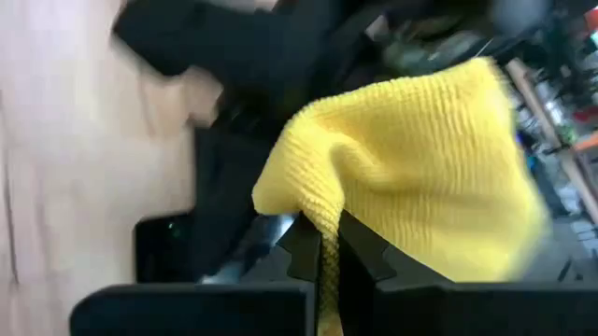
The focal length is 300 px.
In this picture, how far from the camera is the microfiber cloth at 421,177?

About 0.100m

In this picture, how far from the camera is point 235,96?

About 0.124m

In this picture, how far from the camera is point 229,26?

About 0.107m

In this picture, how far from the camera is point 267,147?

About 0.137m

